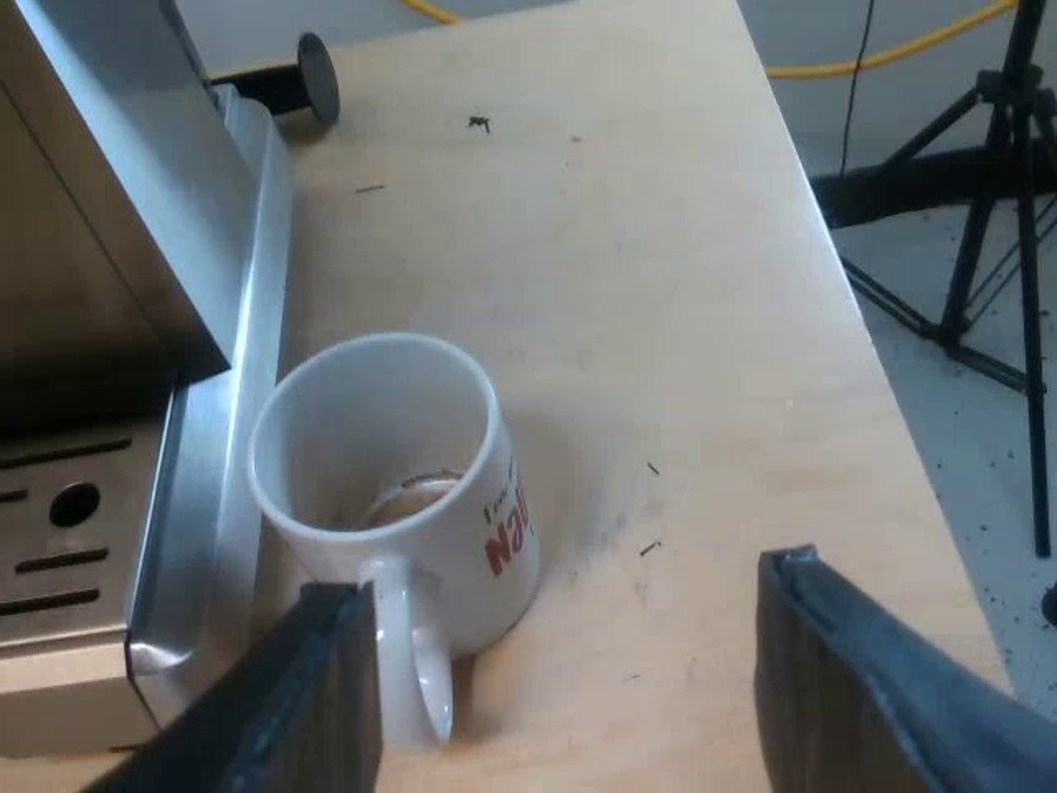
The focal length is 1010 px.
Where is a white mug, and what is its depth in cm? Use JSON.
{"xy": [387, 408], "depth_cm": 36.7}
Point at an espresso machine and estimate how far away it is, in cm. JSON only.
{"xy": [149, 180], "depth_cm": 36.6}
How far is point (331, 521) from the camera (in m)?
0.375
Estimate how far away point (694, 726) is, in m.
0.343
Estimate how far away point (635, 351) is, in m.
0.452
